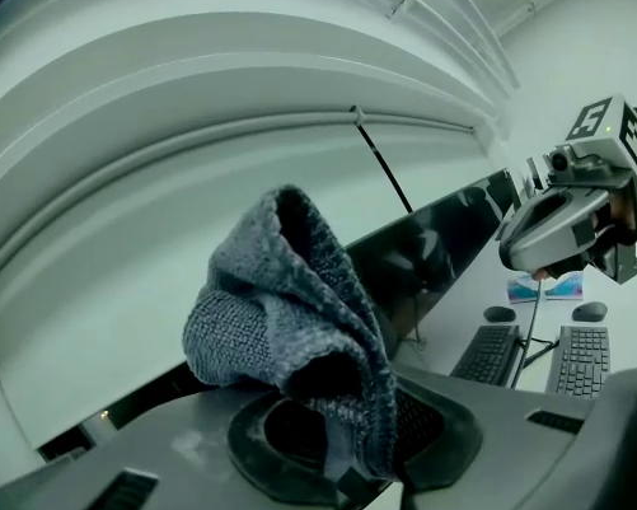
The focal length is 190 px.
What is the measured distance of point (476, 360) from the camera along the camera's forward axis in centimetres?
37.1

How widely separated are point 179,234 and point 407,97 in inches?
45.74

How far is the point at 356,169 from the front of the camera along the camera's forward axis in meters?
0.714

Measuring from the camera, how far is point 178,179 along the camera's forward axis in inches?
18.98

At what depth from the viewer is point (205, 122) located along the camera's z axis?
1.660 ft

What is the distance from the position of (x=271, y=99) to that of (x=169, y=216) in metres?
0.484

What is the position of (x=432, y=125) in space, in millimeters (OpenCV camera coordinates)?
(777, -938, 1078)

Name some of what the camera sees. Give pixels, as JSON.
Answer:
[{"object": "grey knitted cloth", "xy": [293, 305]}]

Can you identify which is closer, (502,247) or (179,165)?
(502,247)

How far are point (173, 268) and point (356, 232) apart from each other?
0.548m

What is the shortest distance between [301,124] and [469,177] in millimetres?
1275

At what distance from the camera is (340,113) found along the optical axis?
722mm

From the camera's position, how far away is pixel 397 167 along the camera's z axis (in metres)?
0.812

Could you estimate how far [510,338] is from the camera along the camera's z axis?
346 millimetres

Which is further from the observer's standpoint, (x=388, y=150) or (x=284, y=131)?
(x=388, y=150)

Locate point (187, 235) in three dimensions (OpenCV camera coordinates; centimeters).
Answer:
(-34.2, -5.2, 46.1)

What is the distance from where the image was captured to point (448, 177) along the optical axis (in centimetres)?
98.3

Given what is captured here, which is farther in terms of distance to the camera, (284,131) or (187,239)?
(284,131)
